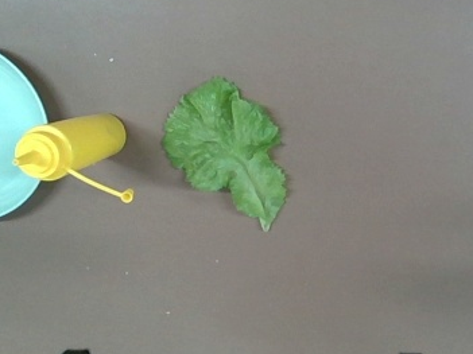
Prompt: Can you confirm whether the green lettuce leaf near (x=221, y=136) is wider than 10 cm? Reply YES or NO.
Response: YES.

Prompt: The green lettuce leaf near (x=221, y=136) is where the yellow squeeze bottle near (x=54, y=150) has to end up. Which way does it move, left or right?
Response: Right.

